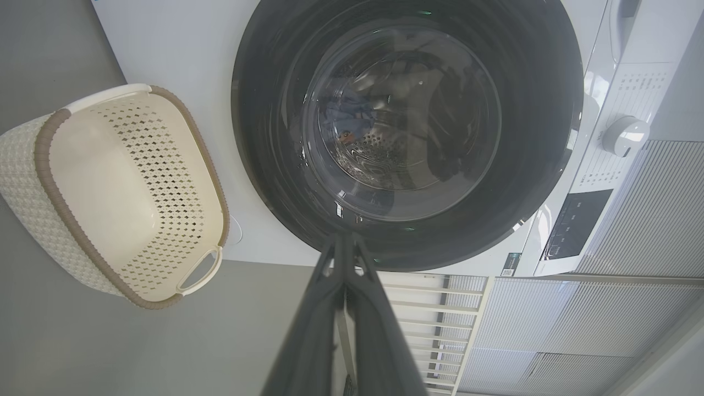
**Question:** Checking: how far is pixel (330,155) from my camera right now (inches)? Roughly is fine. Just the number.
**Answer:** 18

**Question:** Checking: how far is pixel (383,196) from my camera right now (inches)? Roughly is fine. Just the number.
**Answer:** 18

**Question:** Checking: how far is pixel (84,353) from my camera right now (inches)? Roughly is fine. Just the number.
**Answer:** 15

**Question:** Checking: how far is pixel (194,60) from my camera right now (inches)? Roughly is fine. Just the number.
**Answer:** 15

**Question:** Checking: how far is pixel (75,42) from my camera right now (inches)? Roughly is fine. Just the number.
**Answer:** 14

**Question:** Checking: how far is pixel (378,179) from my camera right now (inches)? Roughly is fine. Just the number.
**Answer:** 18

